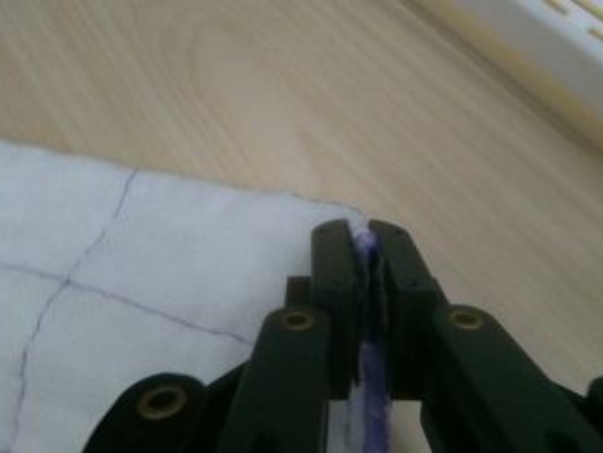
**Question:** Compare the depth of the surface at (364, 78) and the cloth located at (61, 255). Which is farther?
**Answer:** the surface at (364, 78)

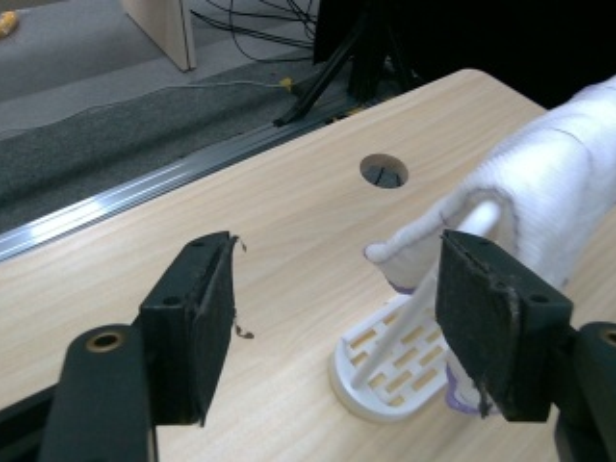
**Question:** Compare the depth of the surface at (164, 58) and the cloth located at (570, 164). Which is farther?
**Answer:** the surface at (164, 58)

